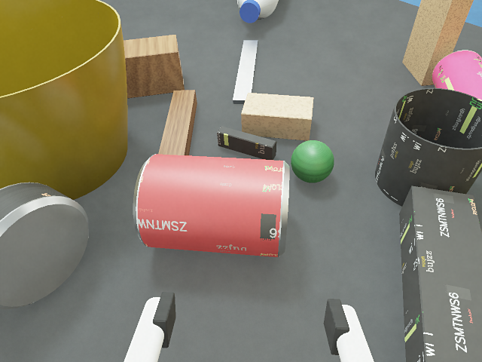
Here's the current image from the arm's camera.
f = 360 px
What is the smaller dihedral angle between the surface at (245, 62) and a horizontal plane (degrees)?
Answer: 0
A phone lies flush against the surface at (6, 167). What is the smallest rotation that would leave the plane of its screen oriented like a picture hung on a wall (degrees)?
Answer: 13
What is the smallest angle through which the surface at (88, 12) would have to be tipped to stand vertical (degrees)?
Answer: 7
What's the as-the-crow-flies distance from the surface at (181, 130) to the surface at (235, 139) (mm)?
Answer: 59
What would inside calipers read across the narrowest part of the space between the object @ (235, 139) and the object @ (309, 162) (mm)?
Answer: 22
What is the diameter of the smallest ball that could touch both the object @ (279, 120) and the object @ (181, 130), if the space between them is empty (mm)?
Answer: 56
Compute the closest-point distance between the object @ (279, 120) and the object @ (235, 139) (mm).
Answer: 16
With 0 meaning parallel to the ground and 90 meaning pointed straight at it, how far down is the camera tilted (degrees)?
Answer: 46
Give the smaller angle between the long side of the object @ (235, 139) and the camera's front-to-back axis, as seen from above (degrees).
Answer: 62
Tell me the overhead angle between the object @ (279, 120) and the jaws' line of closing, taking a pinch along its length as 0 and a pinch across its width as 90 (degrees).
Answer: 9
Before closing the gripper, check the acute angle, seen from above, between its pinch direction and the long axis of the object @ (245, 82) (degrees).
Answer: 87
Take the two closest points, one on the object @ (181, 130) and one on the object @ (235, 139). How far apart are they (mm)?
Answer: 30
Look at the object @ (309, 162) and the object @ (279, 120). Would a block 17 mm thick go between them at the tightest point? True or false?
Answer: true
